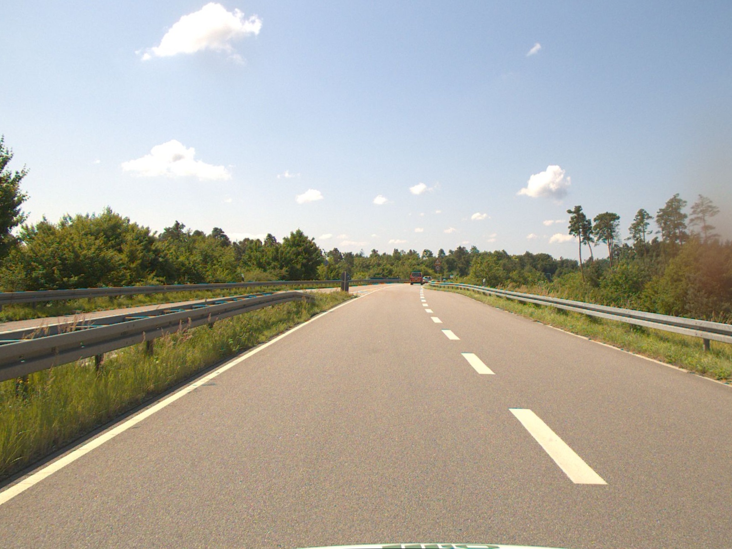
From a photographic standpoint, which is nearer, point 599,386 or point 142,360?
point 599,386

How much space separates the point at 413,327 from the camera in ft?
69.2

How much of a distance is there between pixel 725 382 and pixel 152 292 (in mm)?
26626

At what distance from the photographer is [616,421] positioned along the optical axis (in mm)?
7664

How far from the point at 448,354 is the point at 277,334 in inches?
210

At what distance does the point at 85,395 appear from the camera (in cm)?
792

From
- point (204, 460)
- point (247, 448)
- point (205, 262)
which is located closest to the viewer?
point (204, 460)

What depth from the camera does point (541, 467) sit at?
232 inches

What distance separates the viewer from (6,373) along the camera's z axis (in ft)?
21.1

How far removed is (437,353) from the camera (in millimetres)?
14265

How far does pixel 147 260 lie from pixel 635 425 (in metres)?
46.7

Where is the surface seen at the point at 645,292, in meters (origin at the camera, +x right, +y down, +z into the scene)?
(28.04, 1.73, 72.89)

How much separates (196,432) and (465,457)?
8.61 ft

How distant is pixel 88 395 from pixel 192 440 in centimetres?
176

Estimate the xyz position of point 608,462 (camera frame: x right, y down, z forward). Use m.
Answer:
(2.02, 1.49, 6.06)

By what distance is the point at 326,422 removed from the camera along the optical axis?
7631 millimetres

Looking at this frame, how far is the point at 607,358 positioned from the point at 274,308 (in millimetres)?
11986

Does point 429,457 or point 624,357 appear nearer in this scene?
point 429,457

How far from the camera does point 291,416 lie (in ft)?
25.9

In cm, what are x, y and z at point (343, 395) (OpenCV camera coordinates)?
(-27, 145, 924)

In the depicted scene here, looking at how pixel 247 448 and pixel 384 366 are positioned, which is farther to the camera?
pixel 384 366

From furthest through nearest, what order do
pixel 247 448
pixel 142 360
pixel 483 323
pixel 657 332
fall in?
pixel 483 323, pixel 657 332, pixel 142 360, pixel 247 448

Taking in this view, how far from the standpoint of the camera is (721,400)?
918 cm
